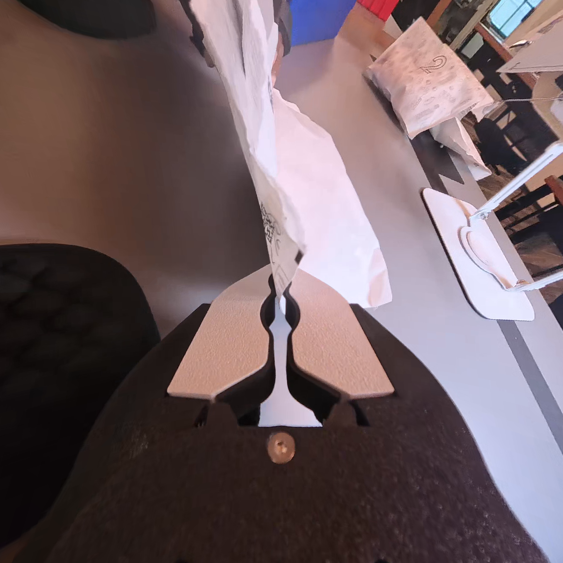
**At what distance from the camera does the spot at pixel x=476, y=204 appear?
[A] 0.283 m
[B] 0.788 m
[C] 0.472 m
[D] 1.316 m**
[C]

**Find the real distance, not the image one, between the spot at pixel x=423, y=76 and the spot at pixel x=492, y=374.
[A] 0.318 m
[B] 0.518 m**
[B]

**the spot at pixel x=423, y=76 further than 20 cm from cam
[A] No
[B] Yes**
[B]

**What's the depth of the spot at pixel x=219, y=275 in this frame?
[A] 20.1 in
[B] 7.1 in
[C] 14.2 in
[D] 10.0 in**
[B]

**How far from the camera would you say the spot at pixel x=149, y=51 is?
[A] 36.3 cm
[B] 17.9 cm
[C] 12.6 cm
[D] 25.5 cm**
[D]

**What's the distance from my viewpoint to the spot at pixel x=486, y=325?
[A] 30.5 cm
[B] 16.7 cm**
[A]

